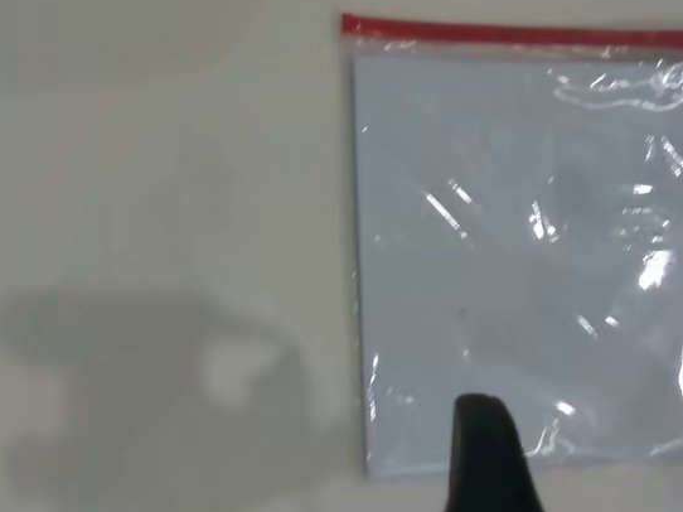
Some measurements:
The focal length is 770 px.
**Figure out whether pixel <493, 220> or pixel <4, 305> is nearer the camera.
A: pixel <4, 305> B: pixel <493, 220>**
A

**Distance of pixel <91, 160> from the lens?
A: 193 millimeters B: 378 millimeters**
B

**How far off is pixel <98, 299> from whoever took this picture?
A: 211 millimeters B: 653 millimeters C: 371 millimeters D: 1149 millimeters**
C

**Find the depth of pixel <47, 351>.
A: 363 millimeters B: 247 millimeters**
A

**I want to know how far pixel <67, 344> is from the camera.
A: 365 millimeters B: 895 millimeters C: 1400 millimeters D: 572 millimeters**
A

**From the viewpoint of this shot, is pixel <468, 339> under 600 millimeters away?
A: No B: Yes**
B

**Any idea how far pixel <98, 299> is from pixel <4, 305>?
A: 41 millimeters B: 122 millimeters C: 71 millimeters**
A

